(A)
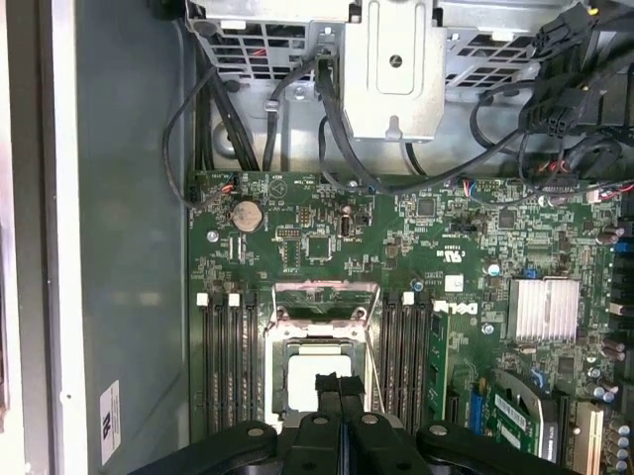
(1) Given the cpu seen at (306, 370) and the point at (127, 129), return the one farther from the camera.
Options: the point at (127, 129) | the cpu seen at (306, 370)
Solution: the cpu seen at (306, 370)
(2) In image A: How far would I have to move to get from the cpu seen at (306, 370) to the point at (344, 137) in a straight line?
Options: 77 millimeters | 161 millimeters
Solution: 161 millimeters
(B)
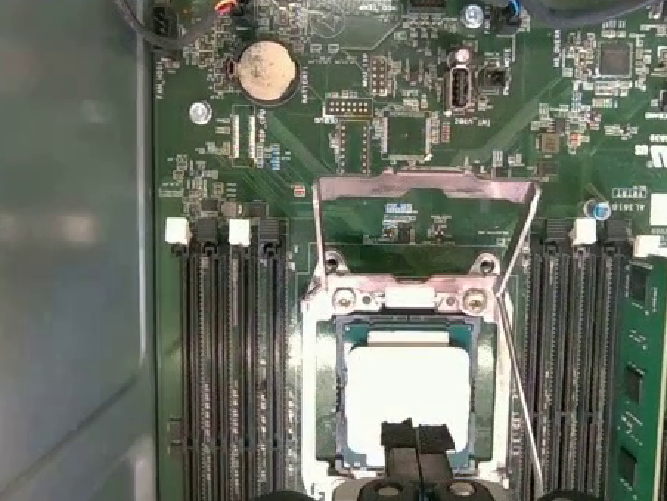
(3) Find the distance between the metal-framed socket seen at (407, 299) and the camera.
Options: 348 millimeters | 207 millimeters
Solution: 207 millimeters
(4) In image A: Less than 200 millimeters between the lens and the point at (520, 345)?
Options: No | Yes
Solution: No
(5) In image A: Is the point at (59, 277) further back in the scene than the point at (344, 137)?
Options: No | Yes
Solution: No
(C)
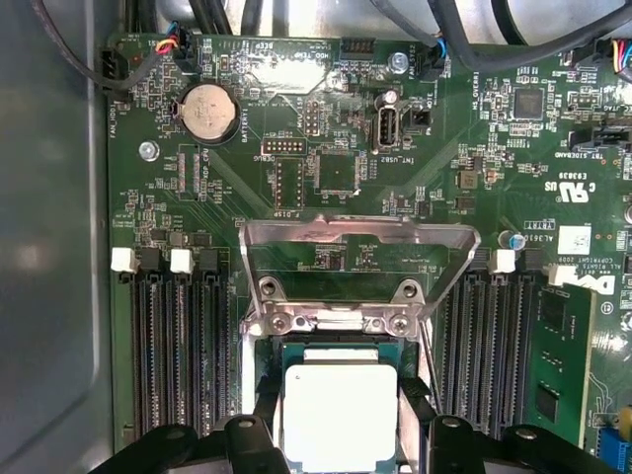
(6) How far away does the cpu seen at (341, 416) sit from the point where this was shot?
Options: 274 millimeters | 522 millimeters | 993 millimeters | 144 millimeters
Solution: 144 millimeters
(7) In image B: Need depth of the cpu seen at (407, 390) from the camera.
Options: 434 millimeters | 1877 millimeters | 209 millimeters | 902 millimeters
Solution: 209 millimeters
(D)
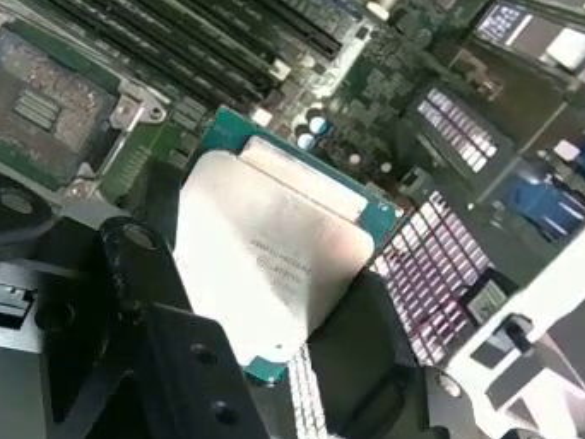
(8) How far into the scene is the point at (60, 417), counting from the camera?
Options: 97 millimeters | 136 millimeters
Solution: 97 millimeters
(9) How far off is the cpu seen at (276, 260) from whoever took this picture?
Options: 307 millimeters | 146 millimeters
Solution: 146 millimeters
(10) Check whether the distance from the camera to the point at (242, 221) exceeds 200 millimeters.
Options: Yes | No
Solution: No
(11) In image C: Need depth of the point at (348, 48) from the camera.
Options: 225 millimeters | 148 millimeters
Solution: 148 millimeters
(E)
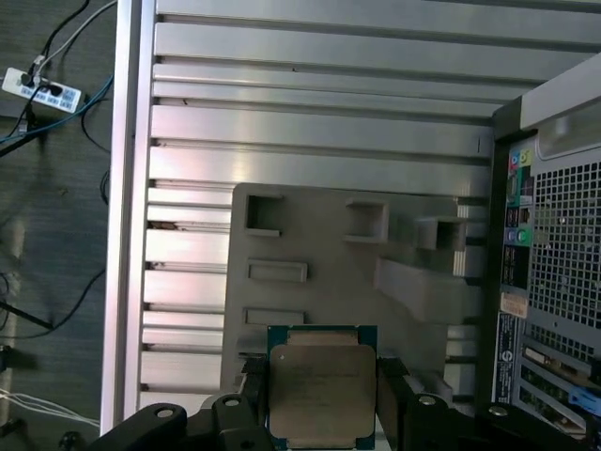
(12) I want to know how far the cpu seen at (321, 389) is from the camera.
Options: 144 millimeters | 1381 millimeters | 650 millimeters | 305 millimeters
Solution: 144 millimeters
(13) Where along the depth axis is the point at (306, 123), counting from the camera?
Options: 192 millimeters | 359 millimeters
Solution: 359 millimeters
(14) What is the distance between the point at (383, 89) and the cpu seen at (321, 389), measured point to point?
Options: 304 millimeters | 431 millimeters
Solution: 304 millimeters
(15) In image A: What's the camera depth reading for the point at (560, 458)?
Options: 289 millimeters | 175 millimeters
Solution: 289 millimeters
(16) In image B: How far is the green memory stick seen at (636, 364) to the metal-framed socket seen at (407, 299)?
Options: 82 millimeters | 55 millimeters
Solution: 82 millimeters
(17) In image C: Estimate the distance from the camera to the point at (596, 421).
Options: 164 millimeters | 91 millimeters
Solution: 164 millimeters
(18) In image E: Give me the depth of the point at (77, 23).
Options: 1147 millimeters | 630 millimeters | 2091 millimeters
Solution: 1147 millimeters
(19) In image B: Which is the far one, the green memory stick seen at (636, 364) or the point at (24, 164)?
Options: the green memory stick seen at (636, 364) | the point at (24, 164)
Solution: the green memory stick seen at (636, 364)
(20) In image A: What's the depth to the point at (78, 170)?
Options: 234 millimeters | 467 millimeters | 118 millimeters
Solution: 118 millimeters
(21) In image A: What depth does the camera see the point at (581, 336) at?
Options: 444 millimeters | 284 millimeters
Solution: 284 millimeters
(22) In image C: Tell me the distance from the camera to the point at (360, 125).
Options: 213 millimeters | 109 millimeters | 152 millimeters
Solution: 152 millimeters
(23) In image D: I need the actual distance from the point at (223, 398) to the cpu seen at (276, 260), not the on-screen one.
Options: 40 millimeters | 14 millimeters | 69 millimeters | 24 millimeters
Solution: 69 millimeters
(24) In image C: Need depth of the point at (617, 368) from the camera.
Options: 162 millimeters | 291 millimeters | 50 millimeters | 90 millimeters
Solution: 162 millimeters
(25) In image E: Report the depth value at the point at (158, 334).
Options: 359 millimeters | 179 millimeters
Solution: 359 millimeters
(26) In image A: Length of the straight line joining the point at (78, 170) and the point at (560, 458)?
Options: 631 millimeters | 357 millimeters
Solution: 357 millimeters
